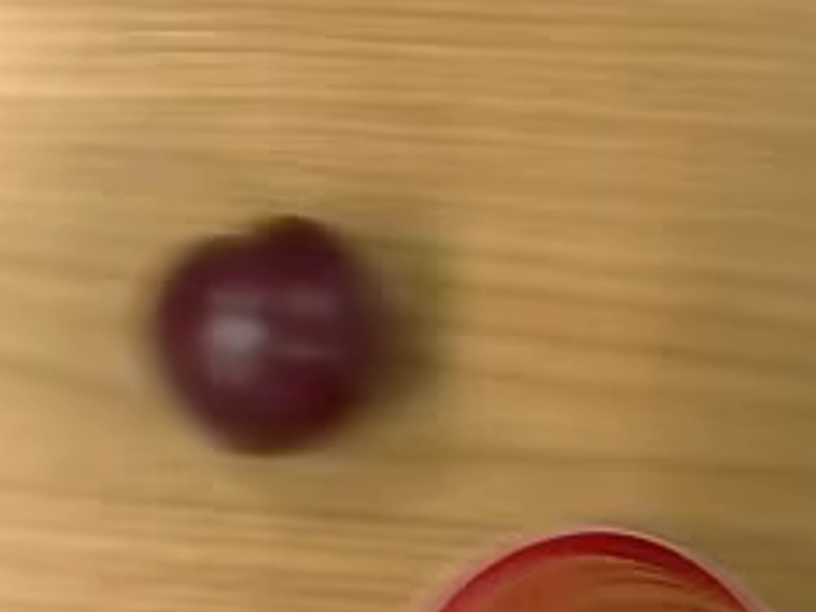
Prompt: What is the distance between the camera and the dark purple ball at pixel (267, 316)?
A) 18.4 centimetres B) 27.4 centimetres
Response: B

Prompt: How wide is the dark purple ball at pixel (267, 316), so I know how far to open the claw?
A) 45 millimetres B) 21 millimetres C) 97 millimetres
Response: A

